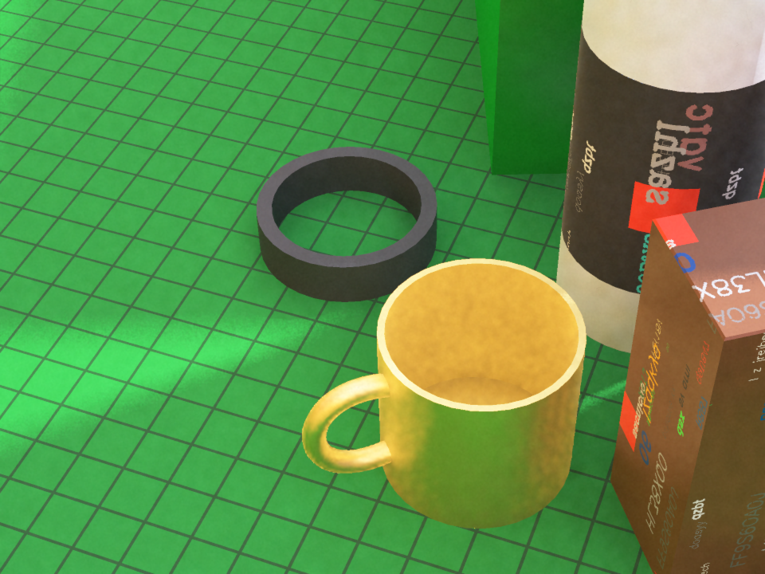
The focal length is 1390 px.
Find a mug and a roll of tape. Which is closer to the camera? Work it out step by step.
Mug: at (471, 360), depth ≈ 63.8 cm
Roll of tape: at (345, 177), depth ≈ 74.0 cm
Depths: 63.8 < 74.0
Closer: mug
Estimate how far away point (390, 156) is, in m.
0.729
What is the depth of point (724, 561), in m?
0.555
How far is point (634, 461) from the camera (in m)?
0.568
